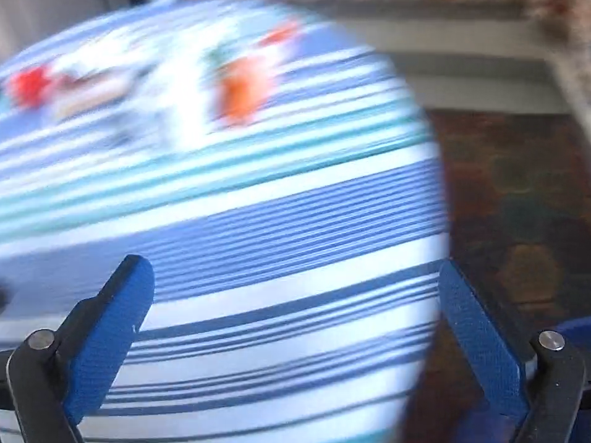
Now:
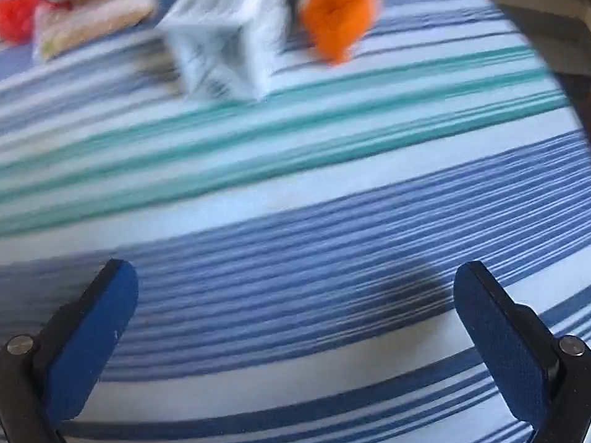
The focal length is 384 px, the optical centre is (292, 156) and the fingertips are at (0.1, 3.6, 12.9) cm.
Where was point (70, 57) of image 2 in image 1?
[69, 123]
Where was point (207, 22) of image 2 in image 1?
[160, 101]
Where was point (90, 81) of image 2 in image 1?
[83, 140]
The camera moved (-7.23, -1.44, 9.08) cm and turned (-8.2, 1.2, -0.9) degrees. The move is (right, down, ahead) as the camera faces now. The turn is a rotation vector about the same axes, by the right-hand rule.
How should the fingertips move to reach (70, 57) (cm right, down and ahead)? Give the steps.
Match in image 1: (69, 123)
Lens distortion: too large to triangulate
Depth ≈ 21.4 cm
Right of the camera ≈ -14.5 cm
Down from the camera ≈ -6.5 cm
From the fingertips = (right, down, depth) - fingertips = (-14.5, -6.5, 21.4) - (0.1, 3.6, 12.9) = (-14.6, -10.1, 8.5) cm
Between the fingers? no
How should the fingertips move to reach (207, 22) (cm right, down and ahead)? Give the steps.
Match in image 1: (160, 101)
Lens distortion: too large to triangulate
Depth ≈ 13.5 cm
Right of the camera ≈ -3.2 cm
Down from the camera ≈ -5.0 cm
From the fingertips = (right, down, depth) - fingertips = (-3.2, -5.0, 13.5) - (0.1, 3.6, 12.9) = (-3.3, -8.6, 0.6) cm
Between the fingers? no
